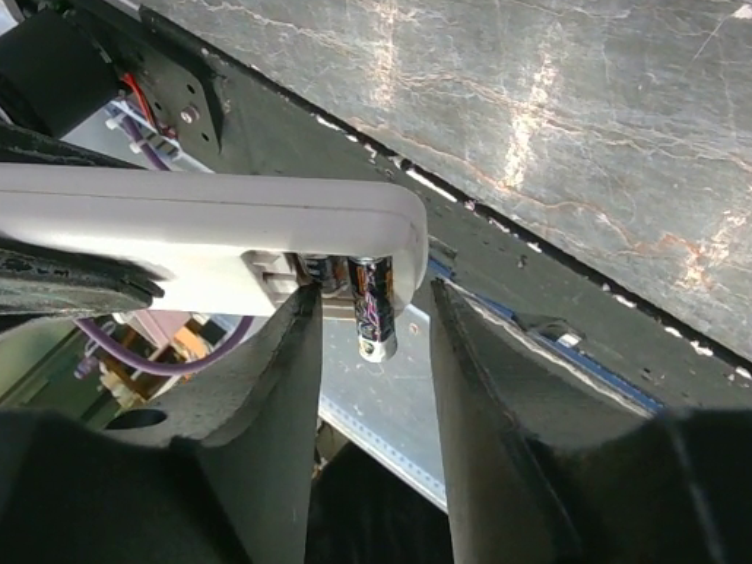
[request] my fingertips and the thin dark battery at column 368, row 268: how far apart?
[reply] 3.1 centimeters
